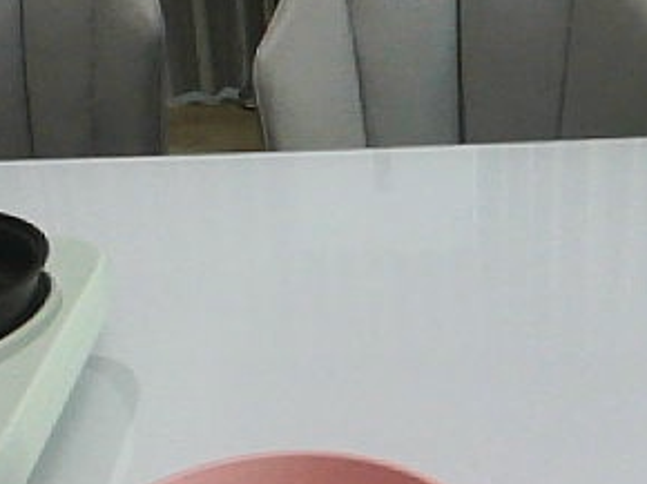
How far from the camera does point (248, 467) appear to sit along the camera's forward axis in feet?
1.219

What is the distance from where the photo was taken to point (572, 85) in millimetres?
1294

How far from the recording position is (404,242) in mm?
723

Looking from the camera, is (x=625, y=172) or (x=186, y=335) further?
(x=625, y=172)

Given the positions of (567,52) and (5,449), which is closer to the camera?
(5,449)

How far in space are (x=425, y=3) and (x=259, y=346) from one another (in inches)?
33.19

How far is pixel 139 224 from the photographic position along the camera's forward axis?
30.91 inches

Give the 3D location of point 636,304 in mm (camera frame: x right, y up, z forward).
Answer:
(175, -35, 611)

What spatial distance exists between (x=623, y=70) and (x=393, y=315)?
2.389ft

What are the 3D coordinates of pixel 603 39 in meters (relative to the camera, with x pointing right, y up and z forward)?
(0.316, 0.228, 1.260)

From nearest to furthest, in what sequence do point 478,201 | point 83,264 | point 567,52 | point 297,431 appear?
point 297,431, point 83,264, point 478,201, point 567,52

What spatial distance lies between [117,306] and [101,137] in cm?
101.1

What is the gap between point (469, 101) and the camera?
1.356 meters

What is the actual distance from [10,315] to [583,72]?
37.07 inches

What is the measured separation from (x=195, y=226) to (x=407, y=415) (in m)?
0.305

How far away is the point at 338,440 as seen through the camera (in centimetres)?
49.6

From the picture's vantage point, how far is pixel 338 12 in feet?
4.313

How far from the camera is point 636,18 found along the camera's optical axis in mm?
1228

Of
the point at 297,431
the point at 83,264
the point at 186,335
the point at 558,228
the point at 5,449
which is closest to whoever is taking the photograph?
the point at 5,449

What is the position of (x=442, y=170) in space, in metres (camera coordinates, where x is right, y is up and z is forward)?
(0.093, 0.055, 0.860)

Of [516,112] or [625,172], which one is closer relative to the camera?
[625,172]

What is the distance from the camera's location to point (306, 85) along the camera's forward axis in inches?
50.62

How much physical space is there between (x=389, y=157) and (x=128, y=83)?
74.6cm
